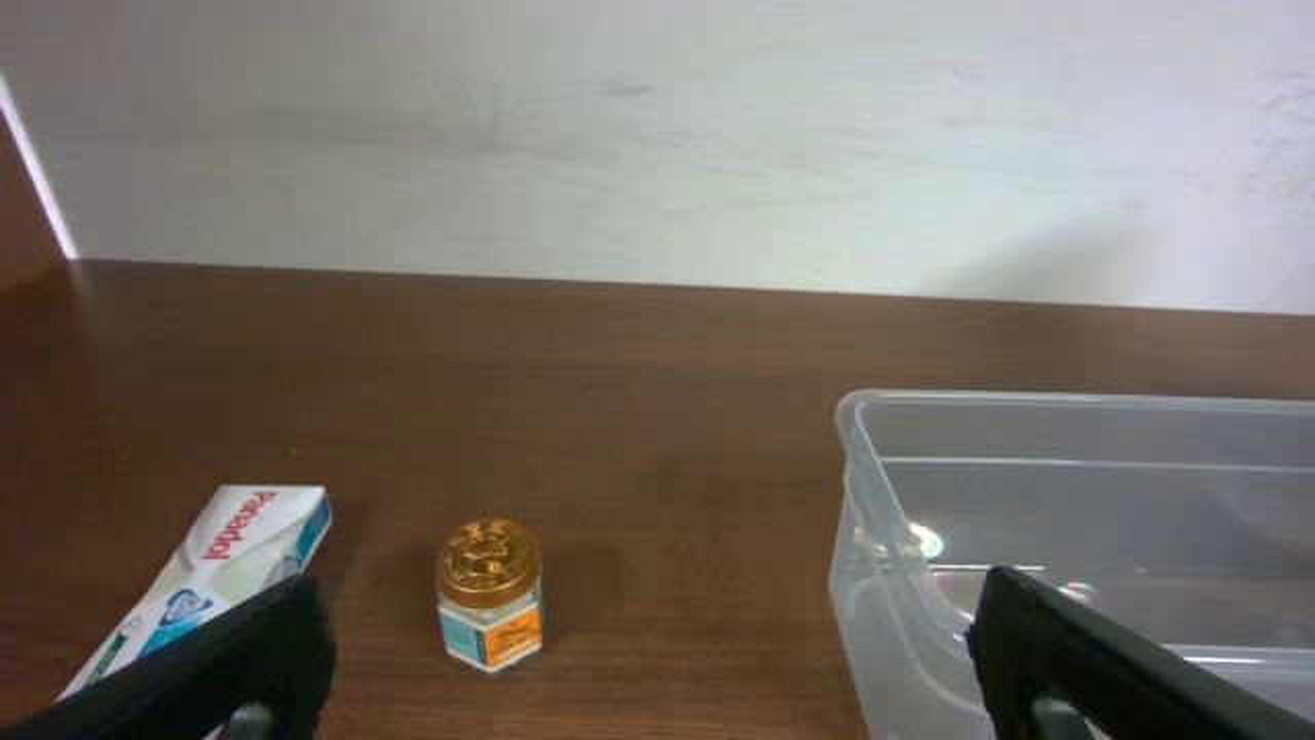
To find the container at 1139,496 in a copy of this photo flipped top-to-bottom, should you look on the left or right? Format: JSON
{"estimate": "right"}
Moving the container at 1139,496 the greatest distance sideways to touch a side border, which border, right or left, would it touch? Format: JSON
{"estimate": "left"}
